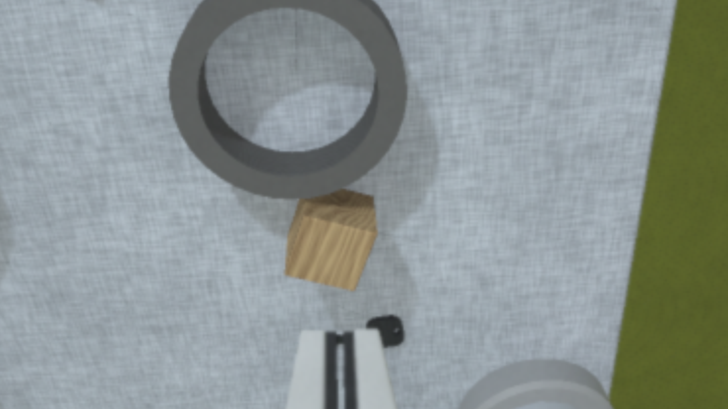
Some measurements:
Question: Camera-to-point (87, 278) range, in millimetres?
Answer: It's 375 mm away.

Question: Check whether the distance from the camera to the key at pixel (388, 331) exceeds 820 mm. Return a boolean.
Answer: false

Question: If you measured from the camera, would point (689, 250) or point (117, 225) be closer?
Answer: Point (117, 225) is nearer.

